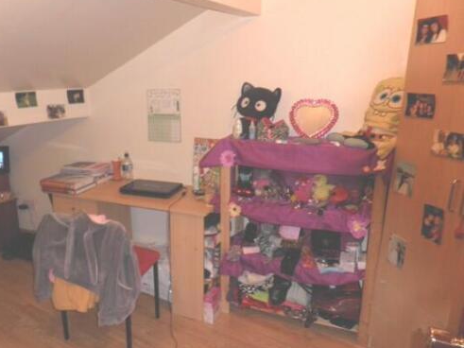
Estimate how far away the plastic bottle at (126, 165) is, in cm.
307.6
